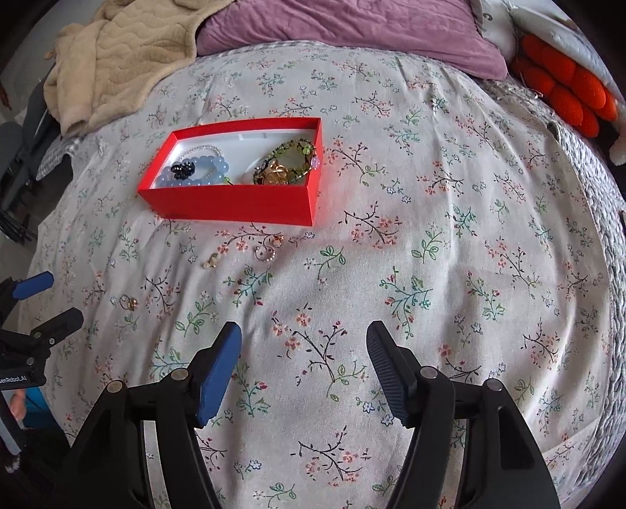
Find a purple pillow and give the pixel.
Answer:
(351, 36)

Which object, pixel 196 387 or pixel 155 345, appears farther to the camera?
pixel 155 345

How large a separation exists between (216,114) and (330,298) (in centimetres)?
32.2

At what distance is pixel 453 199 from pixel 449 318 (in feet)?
0.413

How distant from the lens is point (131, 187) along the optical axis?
0.269m

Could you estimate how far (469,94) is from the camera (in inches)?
9.61

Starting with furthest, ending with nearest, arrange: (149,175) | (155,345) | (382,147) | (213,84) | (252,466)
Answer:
(213,84) > (382,147) > (149,175) > (155,345) > (252,466)

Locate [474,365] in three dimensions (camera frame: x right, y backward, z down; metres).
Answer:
(0.134, -0.145, 0.080)

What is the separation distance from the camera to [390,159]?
0.785 ft

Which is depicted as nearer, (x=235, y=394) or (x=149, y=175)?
(x=235, y=394)

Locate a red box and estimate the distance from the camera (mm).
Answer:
(234, 203), 202 mm

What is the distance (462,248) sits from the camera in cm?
19.2

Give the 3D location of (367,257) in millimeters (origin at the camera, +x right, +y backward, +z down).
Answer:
(50, -195, -6)

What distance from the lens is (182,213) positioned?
22.9 centimetres

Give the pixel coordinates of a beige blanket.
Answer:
(117, 58)

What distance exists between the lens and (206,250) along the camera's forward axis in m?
0.216

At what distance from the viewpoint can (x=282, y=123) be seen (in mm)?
212

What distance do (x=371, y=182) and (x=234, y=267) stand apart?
0.159 metres

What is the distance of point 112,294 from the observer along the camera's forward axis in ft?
0.677

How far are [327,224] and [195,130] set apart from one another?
19.0cm
